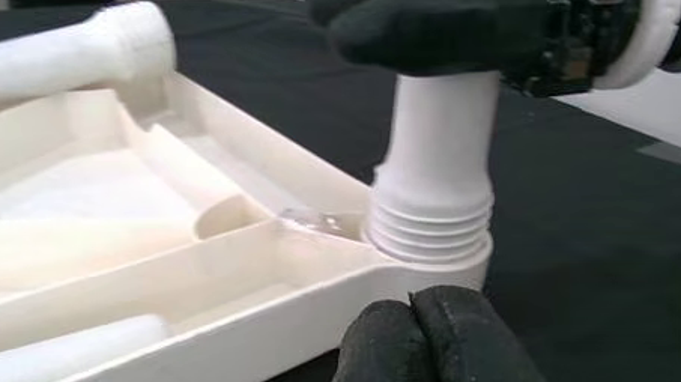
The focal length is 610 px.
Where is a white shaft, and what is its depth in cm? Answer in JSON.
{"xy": [125, 42], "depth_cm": 36.0}
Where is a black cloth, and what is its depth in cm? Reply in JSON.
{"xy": [677, 298], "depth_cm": 28.7}
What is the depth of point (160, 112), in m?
0.405
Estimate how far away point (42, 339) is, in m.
0.200
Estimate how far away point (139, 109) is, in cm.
39.1
